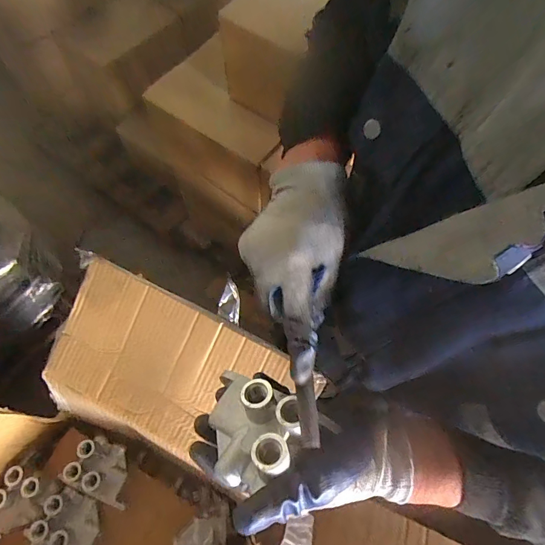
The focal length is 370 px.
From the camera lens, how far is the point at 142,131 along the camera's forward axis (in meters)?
1.342

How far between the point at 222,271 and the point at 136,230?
40.7 cm

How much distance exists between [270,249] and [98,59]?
4.727ft

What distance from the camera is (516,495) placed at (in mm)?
278

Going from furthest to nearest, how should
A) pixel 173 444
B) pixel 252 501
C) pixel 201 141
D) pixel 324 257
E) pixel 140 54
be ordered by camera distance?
pixel 140 54
pixel 201 141
pixel 173 444
pixel 324 257
pixel 252 501

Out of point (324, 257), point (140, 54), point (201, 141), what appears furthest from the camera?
point (140, 54)

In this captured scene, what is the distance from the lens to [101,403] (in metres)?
0.525

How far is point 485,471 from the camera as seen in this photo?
28.8 centimetres

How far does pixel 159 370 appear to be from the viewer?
0.524 meters

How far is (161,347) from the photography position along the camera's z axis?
1.722ft

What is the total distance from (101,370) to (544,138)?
56.0cm

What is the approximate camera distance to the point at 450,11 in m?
0.213

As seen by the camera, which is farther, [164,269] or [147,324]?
[164,269]

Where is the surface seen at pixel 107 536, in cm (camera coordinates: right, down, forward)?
(-26.2, 42.0, 58.5)

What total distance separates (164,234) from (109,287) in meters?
0.986

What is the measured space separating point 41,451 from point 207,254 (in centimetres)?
90.5

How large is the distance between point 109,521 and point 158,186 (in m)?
1.154

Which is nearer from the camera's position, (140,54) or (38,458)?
(38,458)

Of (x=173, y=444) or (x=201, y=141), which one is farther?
(x=201, y=141)

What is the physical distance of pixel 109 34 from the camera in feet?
4.168

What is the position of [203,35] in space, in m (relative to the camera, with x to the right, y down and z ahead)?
(-0.285, -0.984, 1.523)

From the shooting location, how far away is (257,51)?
784 millimetres

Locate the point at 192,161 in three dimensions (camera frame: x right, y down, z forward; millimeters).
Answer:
(-223, -311, 1024)
